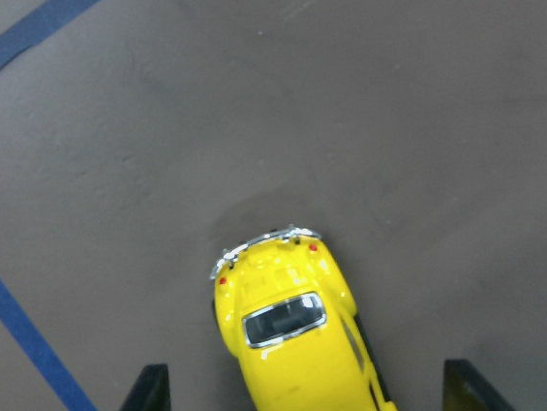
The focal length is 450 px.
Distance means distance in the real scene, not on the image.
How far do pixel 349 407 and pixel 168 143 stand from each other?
0.352 feet

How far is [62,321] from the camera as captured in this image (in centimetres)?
17.3

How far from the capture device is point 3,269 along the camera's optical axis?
171 mm

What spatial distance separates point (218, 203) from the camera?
0.542 feet

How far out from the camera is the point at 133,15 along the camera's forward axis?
0.512 ft

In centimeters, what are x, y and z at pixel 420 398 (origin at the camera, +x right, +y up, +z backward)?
(5.7, -7.5, -17.4)

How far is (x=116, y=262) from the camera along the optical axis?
16.9cm

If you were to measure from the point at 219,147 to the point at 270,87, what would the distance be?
0.03 meters

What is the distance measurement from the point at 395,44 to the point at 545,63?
0.05 m

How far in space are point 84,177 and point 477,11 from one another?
0.15 meters

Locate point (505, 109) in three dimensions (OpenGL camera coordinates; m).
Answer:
(0.082, 0.034, -0.157)

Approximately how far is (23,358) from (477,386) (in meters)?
0.16

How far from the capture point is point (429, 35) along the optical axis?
0.15 meters

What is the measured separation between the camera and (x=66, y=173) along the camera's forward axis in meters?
0.17

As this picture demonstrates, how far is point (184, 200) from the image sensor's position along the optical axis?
0.17 metres

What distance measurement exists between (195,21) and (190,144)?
0.04 metres

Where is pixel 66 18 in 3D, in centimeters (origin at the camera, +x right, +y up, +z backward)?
(-7.3, 6.6, -15.7)

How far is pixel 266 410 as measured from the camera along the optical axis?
0.456 feet
